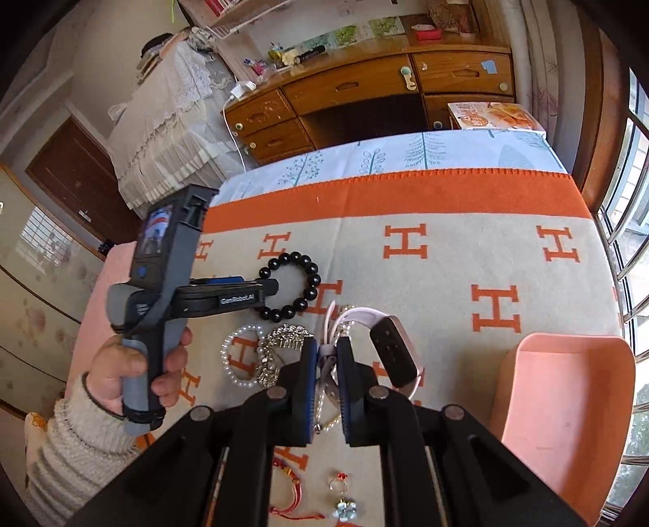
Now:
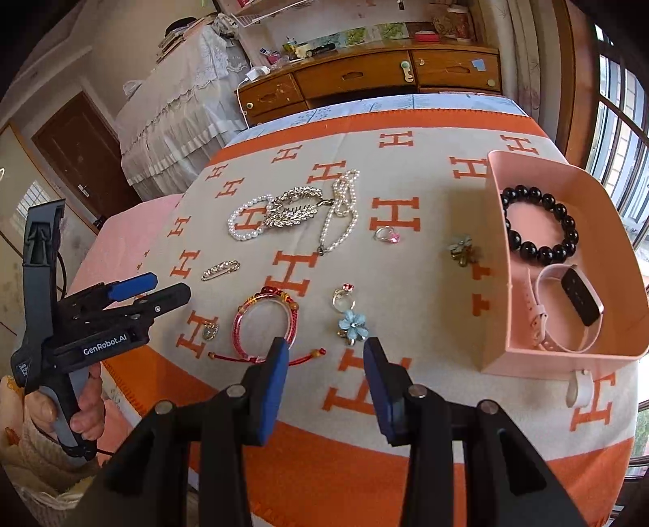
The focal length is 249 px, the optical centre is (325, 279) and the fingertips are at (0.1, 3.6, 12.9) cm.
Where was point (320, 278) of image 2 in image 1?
[317, 457]
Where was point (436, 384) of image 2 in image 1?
out of view
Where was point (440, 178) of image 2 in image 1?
[455, 333]
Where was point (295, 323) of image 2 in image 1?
[299, 495]
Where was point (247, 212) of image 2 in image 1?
[239, 342]
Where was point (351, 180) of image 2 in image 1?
[347, 328]
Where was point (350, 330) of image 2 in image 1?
[342, 516]
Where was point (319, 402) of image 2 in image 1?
out of view
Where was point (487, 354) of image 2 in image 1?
out of view
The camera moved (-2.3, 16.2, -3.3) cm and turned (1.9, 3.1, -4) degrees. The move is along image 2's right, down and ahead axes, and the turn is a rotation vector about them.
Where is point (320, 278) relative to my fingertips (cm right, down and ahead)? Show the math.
In image 1: (317, 457)
Lens distortion: too large to triangulate
Depth by eye ≈ 20.4 cm
Right of the camera = (x − centre x) × depth ÷ focal length = (320 − 325) × 20.4 ÷ 249 = -0.4 cm
Down from the camera = (y − centre y) × depth ÷ focal length = (278 − 279) × 20.4 ÷ 249 = -0.1 cm
Offset = (right, down, depth) − fingertips = (-0.4, -0.1, 20.4) − (0.1, 3.6, 12.9) = (-0.5, -3.7, 7.5) cm
Is that point where the fingertips would close? no
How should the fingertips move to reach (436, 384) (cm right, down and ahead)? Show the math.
In image 1: out of view, so can't triangulate
Depth by eye ≈ 13.2 cm
Right of the camera ≈ 6.9 cm
Down from the camera ≈ 6.5 cm
Offset = (right, down, depth) − fingertips = (6.9, 6.5, 13.2) − (0.1, 3.6, 12.9) = (6.8, 2.9, 0.3) cm
Is that point where the fingertips would close? no
